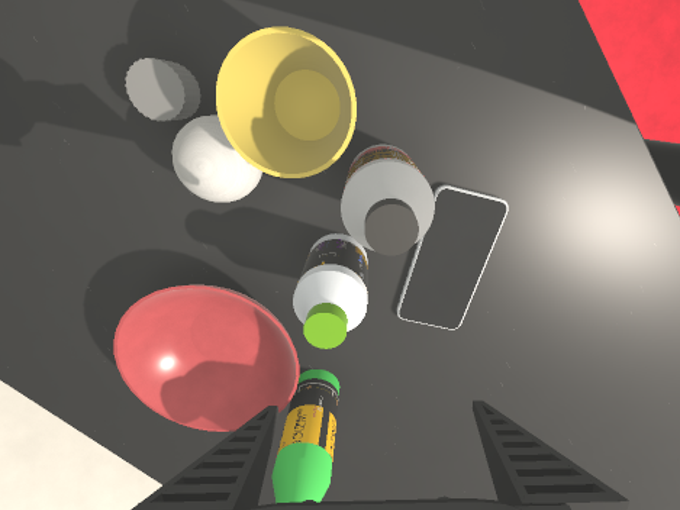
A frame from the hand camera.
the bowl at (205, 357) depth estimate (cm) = 41
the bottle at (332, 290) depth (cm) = 26
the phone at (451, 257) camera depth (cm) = 34
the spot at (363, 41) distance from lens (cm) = 28
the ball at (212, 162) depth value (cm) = 26
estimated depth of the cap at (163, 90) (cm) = 28
